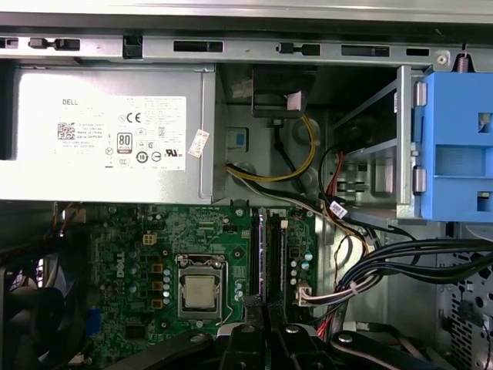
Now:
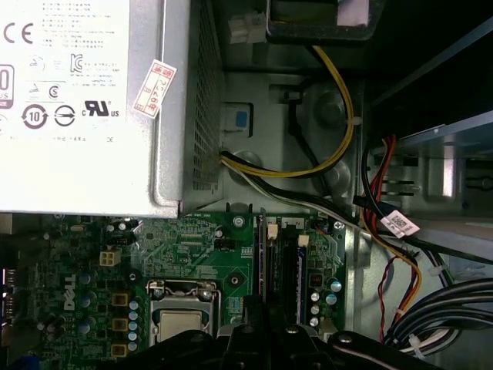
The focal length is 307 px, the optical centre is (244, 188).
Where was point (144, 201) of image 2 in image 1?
[194, 197]
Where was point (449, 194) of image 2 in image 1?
[389, 190]
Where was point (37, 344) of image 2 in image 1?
[98, 301]
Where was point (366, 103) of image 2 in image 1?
[329, 126]
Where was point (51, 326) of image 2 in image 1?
[110, 287]
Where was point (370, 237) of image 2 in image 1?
[332, 222]
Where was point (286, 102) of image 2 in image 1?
[272, 126]
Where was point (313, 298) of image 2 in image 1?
[292, 265]
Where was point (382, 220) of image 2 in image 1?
[330, 208]
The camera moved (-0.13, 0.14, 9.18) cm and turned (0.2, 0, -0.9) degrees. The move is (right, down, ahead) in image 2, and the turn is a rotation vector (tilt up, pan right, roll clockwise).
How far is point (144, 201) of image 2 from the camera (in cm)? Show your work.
In image 1: (194, 197)
Lens distortion: small
Corrected for the turn = (194, 197) rotated by (-0.2, 0, 0.9) degrees = (194, 197)
Disparity in x = 194 − 144 = 50 px
Pixels from centre = 194 − 244 = -50 px
Depth = (focal length × move right − pixels from centre × move ahead) ÷ disparity = (307 × (-0.13) − (-50) × 9.18) ÷ 50 = (-39.91 − (-459)) ÷ 50 = 419.09 ÷ 50 = 8.4 cm
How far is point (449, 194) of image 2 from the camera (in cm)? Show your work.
In image 1: (389, 190)
Lens distortion: small
Corrected for the turn = (389, 190) rotated by (-0.2, 0, 0.9) degrees = (389, 193)
Disparity in x = 389 − 449 = -60 px
Pixels from centre = 389 − 244 = 145 px
Depth = (focal length × move right − pixels from centre × move ahead) ÷ disparity = (307 × (-0.13) − 145 × 9.18) ÷ (-60) = (-39.91 − 1331.1) ÷ (-60) = -1371.01 ÷ (-60) = 22.9 cm
